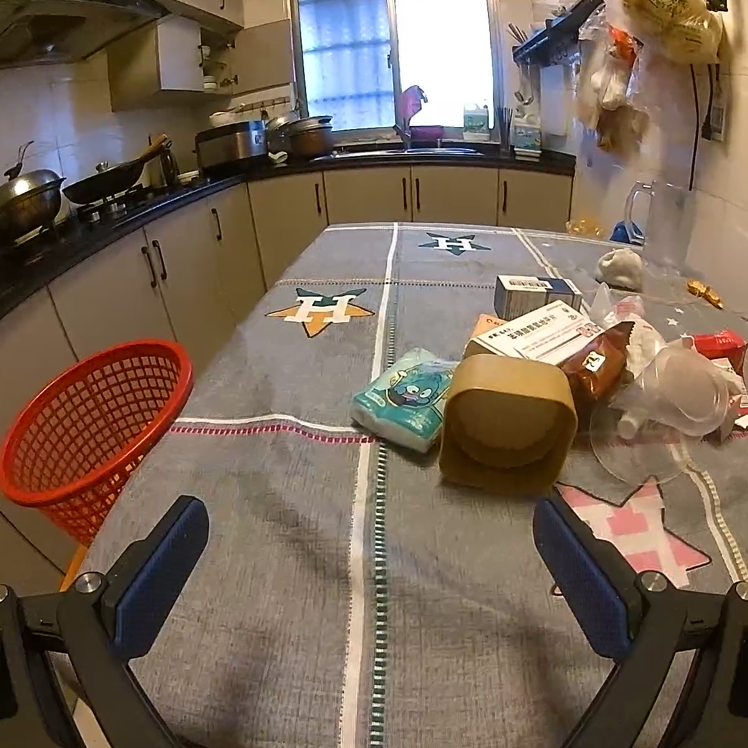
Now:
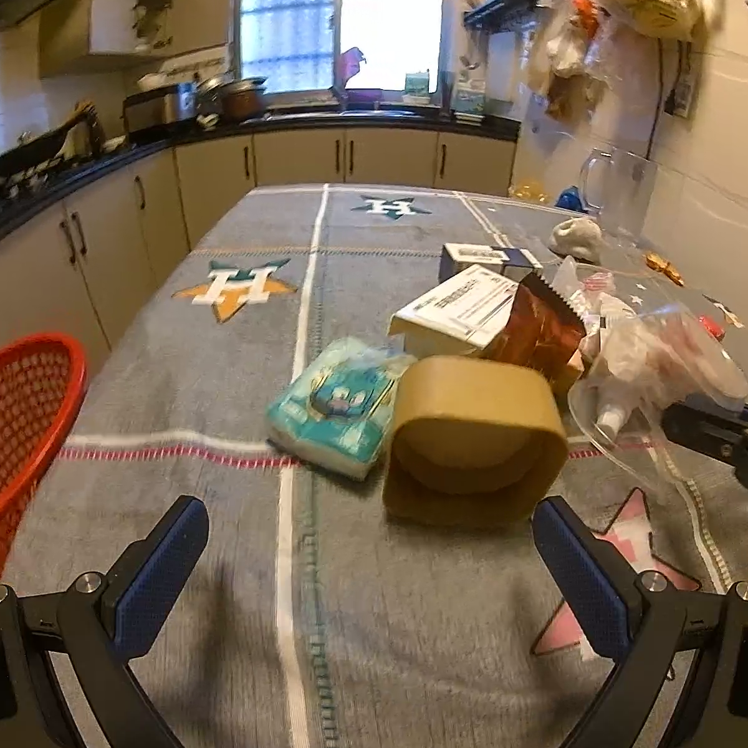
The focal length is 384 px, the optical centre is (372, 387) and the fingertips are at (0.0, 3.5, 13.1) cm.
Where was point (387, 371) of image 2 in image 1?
[450, 374]
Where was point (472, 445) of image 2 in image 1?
[507, 421]
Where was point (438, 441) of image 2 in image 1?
[480, 415]
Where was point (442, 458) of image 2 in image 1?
[484, 433]
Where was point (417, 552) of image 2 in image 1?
[464, 508]
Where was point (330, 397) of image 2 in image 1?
[403, 392]
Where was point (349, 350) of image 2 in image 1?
[421, 358]
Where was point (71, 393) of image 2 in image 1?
[180, 385]
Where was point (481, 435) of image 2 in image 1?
[514, 413]
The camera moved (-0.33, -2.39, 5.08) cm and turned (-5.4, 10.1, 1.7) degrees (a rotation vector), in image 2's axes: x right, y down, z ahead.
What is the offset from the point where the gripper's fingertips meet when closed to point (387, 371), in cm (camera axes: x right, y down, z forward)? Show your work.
Same point in image 1: (450, 374)
Lens distortion: small
Corrected for the turn = (450, 374) rotated by (5.4, -10.1, -1.7) degrees = (381, 337)
Shift in y = 337 − 371 = -34 px
Pixels from centre = 337 − 387 = -50 px
Depth = (focal length × move down − pixels from centre × move ahead) / shift = (384 × (-2.39) − (-50) × 5.08) / (-34) = (-917.76 − (-254)) / (-34) = -663.76 / (-34) = 19.5 cm
Right of the camera = (x − centre x) × depth / focal length = (387 − 372) × 19.5 / 384 = 0.8 cm
Down from the camera = (y − centre y) × depth / focal length = (371 − 387) × 19.5 / 384 = -0.8 cm
Offset = (right, down, depth) − fingertips = (0.8, -0.8, 19.5) − (0.0, 3.5, 13.1) = (0.8, -4.3, 6.4) cm
Would closing now pinch that exact spot? no
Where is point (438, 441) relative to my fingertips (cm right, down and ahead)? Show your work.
Same point in image 1: (480, 415)
Lens distortion: small
Corrected for the turn = (480, 415) rotated by (5.4, -10.1, -1.7) degrees = (410, 376)
Shift in y = 376 − 441 = -65 px
Pixels from centre = 376 − 387 = -11 px
Depth = (focal length × move down − pixels from centre × move ahead) / shift = (384 × (-2.39) − (-11) × 5.08) / (-65) = (-917.76 − (-55.88)) / (-65) = -861.88 / (-65) = 13.3 cm
Right of the camera = (x − centre x) × depth / focal length = (438 − 372) × 13.3 / 384 = 2.3 cm
Down from the camera = (y − centre y) × depth / focal length = (441 − 387) × 13.3 / 384 = 1.9 cm
Offset = (right, down, depth) − fingertips = (2.3, 1.9, 13.3) − (0.0, 3.5, 13.1) = (2.3, -1.6, 0.2) cm
Would closing now pinch that exact spot? maybe
